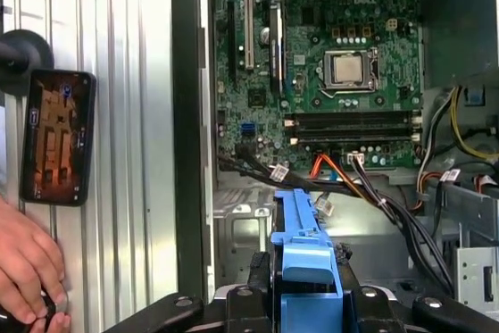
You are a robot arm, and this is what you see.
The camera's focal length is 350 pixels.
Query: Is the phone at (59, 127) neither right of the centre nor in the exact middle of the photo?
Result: yes
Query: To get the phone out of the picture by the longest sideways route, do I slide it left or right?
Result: right
